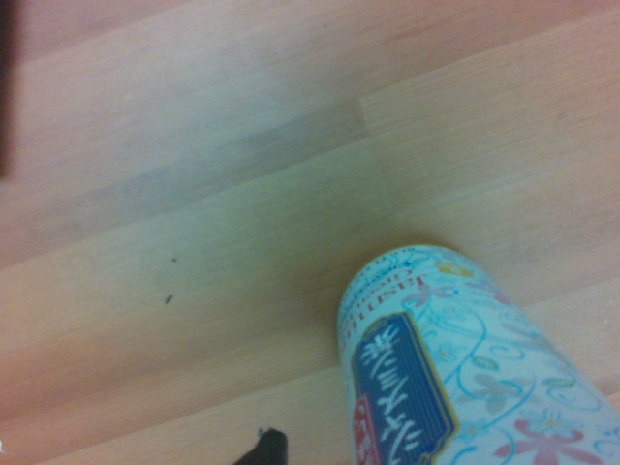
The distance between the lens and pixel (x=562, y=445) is 3 in.
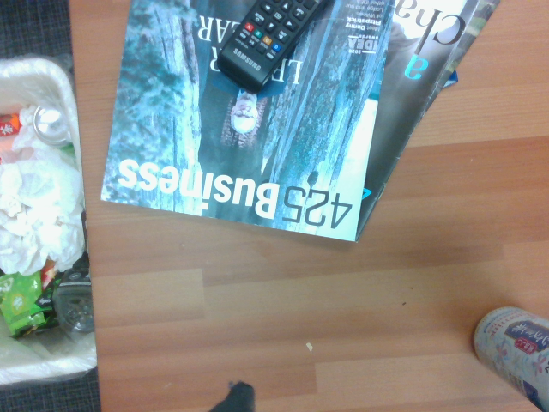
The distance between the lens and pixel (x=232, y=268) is 17 in.
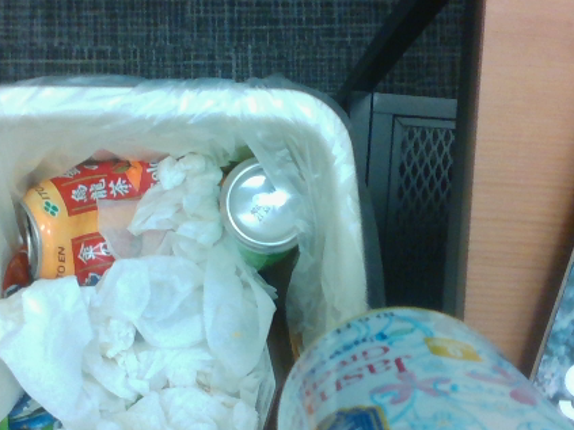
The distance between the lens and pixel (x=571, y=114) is 14 in.
